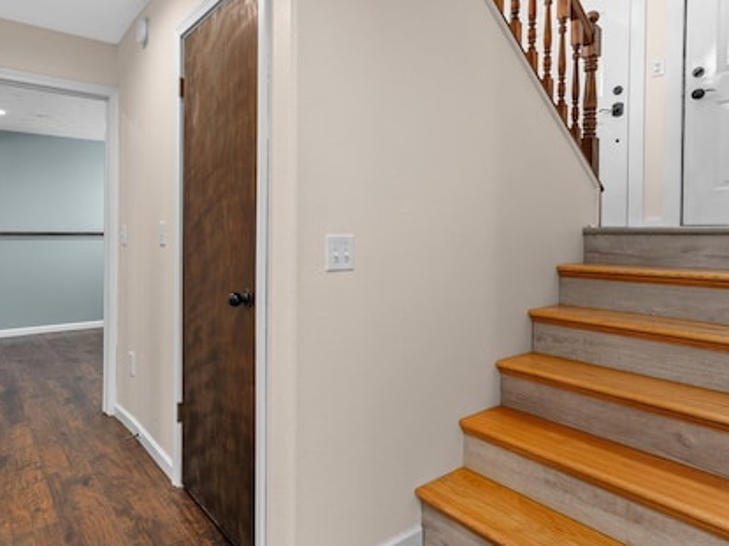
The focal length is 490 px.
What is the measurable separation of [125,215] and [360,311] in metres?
1.89

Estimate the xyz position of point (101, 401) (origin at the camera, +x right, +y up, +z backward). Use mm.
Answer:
(-1777, -854, -3186)

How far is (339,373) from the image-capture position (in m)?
1.58

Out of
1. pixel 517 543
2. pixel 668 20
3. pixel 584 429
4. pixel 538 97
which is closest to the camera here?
pixel 517 543

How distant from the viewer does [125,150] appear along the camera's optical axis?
2717 mm

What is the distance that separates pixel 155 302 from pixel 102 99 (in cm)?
146

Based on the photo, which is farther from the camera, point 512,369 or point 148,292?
point 148,292

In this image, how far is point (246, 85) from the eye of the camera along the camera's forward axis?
1609mm

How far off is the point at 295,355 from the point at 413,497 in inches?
30.2

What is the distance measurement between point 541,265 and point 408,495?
1168 millimetres

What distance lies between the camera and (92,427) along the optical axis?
277 cm

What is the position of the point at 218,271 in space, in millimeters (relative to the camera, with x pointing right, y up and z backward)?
(-565, 10, -1828)

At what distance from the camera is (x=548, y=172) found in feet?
7.67

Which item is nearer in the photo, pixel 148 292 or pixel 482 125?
pixel 482 125

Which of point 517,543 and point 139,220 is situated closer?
point 517,543

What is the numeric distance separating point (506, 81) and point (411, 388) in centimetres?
133

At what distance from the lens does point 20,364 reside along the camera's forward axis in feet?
13.0

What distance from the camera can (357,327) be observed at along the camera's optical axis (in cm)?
161

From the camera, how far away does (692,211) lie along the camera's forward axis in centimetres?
308

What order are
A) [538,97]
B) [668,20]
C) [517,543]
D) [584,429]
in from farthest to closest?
[668,20] → [538,97] → [584,429] → [517,543]

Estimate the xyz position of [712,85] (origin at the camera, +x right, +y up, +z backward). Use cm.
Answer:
(199, 110, -296)

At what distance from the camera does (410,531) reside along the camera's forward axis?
72.1 inches

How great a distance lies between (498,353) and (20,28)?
304 cm
